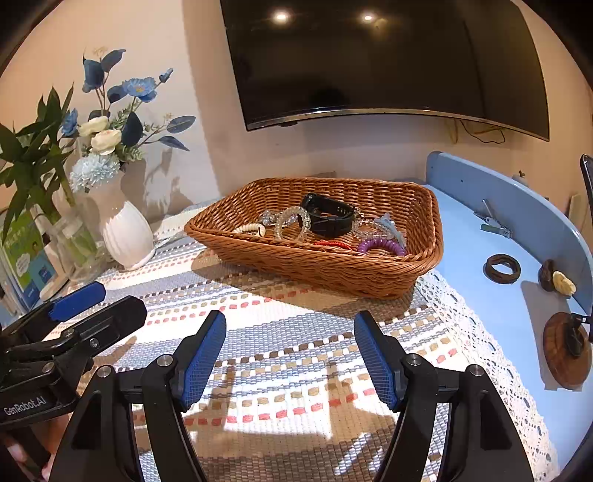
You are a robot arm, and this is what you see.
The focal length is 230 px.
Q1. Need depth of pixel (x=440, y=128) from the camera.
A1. 399 mm

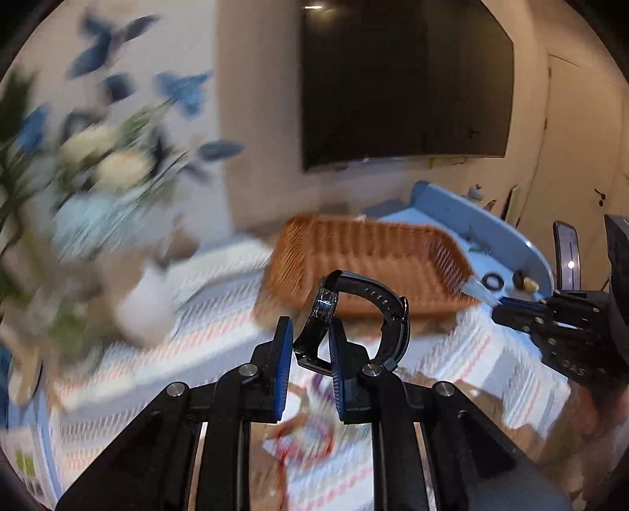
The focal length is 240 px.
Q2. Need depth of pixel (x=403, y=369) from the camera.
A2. 260 mm

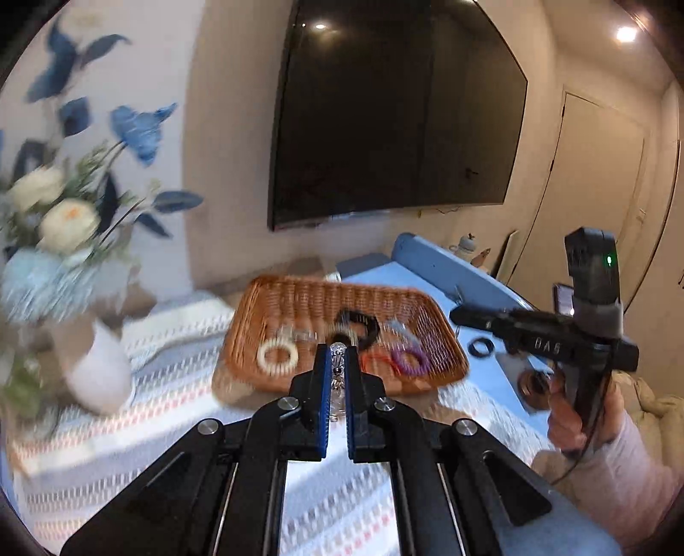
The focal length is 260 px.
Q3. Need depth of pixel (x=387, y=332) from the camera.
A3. 392 mm

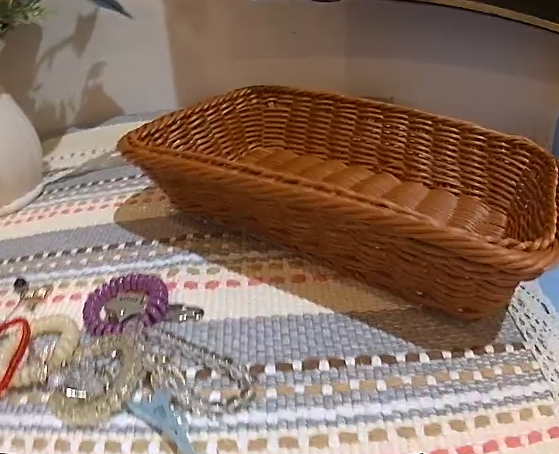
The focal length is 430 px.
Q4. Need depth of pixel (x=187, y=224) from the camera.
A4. 316 mm

